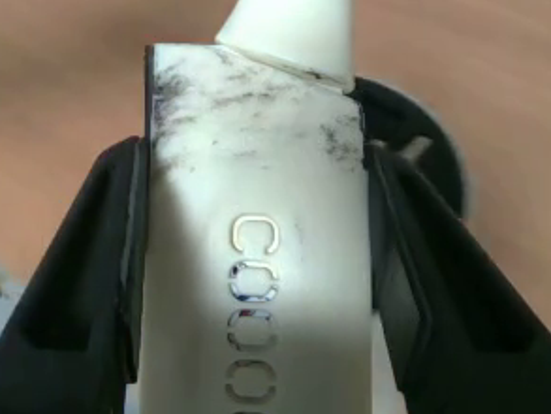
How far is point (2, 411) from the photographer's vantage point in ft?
0.234

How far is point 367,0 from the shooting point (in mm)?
678

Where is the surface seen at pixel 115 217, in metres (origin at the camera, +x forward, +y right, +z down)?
(0.103, -0.027, 0.002)

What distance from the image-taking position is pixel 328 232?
0.390 ft

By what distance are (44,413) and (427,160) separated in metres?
0.245

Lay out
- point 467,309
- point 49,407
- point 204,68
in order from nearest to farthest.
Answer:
point 49,407 < point 467,309 < point 204,68

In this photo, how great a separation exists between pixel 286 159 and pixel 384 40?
0.560 m

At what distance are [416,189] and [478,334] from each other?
0.032m

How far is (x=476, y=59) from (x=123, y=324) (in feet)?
1.946

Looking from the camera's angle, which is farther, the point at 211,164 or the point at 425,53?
the point at 425,53

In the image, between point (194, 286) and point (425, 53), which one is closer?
point (194, 286)

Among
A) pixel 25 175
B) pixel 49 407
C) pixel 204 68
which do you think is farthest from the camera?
pixel 25 175

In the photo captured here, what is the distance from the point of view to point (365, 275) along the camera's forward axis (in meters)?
0.120

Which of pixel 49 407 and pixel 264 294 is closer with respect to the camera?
pixel 49 407

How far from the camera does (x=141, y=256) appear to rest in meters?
0.110

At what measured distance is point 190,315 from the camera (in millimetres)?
113

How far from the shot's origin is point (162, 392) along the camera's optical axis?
0.112m

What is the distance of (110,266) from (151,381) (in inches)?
1.13

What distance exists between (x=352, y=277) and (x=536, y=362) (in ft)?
0.130

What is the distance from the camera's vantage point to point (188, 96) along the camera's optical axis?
0.122 m

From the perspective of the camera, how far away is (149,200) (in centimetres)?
11.7

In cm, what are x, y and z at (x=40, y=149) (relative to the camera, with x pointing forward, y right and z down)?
(58.7, -23.3, -5.7)

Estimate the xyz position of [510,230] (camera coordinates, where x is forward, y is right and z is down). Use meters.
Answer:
(0.502, 0.181, 0.018)
